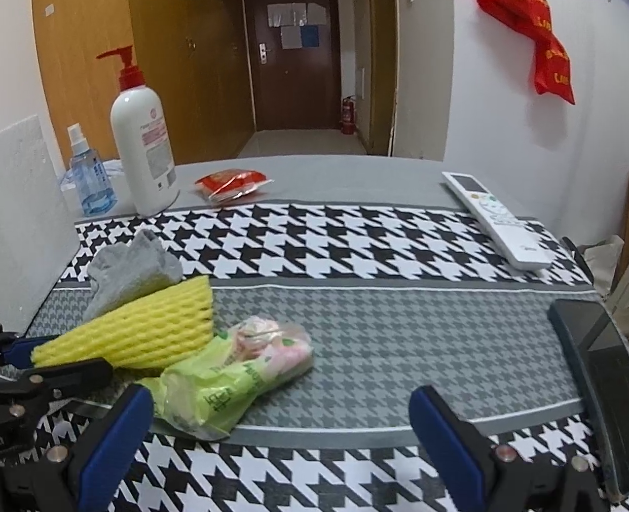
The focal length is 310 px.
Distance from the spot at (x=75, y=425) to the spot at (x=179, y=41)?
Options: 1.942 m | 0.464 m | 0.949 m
1.942 m

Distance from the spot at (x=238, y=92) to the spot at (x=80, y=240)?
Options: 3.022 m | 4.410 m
3.022 m

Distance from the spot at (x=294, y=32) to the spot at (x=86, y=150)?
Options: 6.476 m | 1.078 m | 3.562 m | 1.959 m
3.562 m

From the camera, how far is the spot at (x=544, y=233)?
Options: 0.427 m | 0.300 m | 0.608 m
0.300 m

